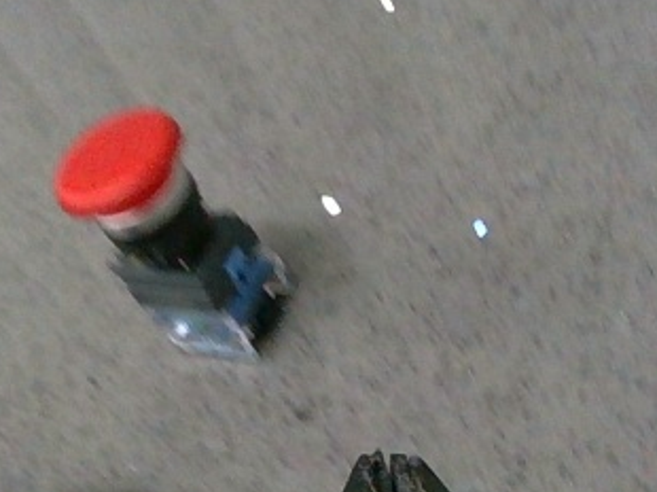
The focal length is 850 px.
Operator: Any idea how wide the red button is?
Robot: 1.5 inches
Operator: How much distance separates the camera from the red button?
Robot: 8.6 inches
